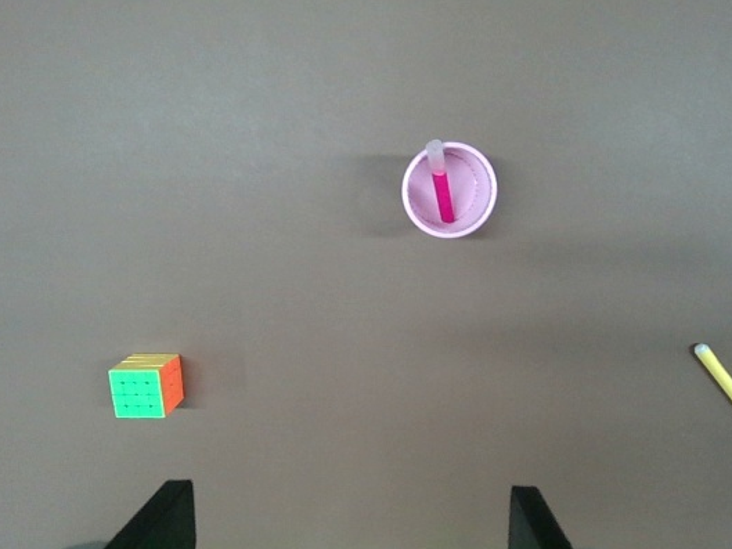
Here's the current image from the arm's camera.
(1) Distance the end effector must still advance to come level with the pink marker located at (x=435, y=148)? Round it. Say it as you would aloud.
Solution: thirty-four centimetres
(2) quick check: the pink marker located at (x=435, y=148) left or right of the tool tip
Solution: right
